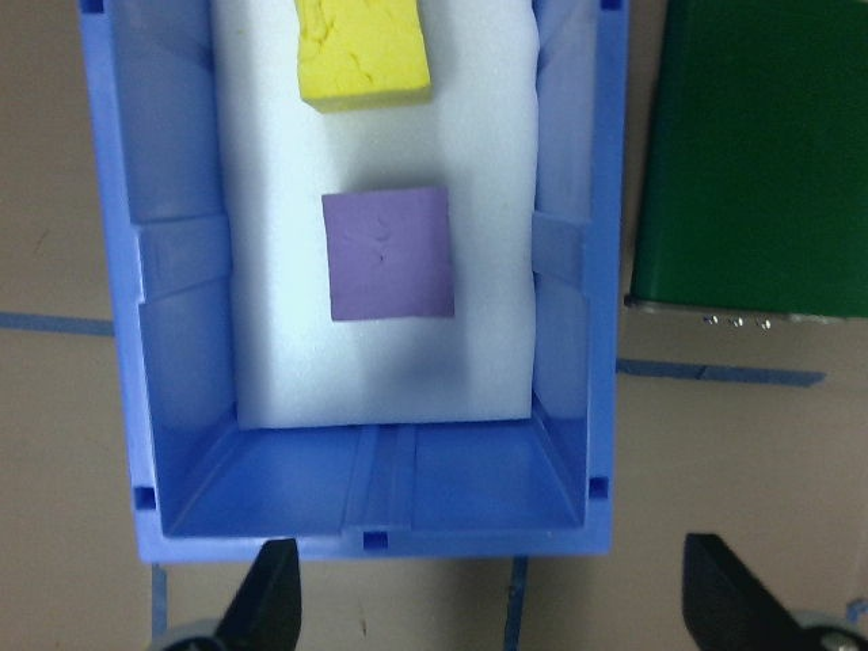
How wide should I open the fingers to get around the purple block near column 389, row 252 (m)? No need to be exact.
0.06
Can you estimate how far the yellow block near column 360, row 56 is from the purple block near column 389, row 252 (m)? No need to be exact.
0.09
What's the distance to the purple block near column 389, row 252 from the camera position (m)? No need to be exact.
0.30
